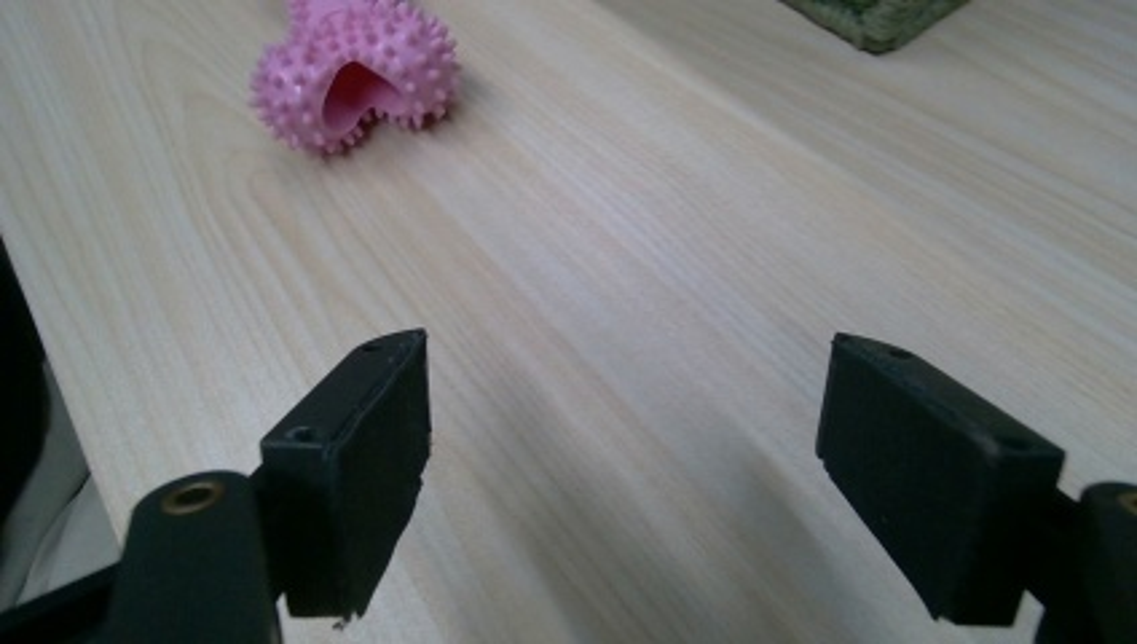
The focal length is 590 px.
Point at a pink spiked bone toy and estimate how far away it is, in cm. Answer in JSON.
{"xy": [360, 65], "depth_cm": 16.6}
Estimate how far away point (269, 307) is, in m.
0.155
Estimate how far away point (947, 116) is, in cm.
15.9
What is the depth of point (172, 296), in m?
0.160
